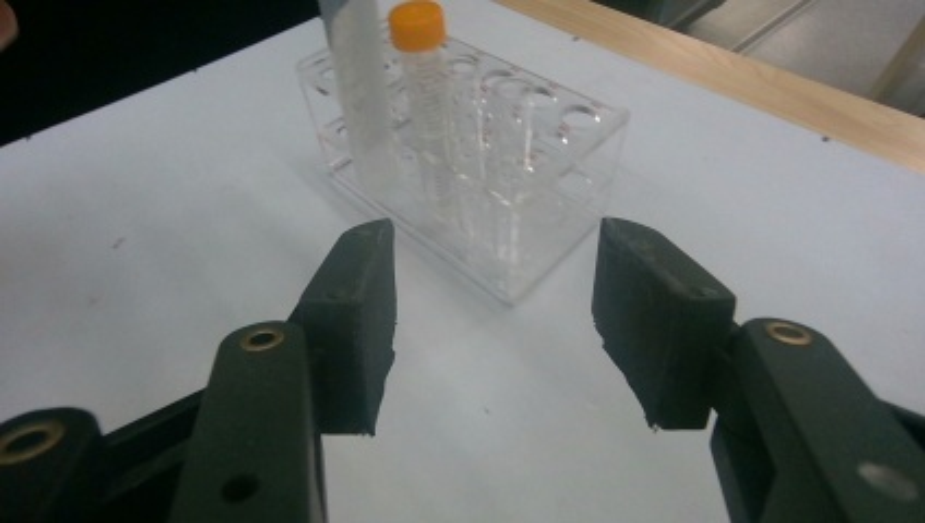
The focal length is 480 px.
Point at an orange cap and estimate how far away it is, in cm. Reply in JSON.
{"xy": [426, 25], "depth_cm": 17.1}
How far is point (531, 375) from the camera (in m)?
0.214
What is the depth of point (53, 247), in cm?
27.3
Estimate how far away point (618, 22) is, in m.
0.453
